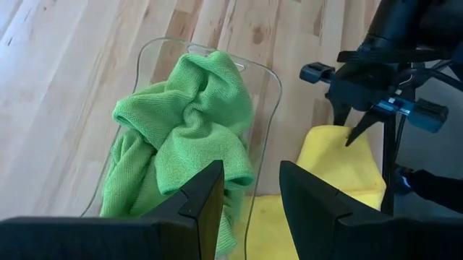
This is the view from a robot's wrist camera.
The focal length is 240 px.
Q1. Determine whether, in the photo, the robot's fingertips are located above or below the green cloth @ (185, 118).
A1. Below.

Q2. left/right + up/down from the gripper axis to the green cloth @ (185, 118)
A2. 0.066 meters to the left, then 0.023 meters down.

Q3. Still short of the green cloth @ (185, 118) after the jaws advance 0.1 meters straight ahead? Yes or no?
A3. Yes.

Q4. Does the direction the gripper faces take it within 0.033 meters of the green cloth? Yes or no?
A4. No.

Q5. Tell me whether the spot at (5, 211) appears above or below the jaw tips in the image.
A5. Below.

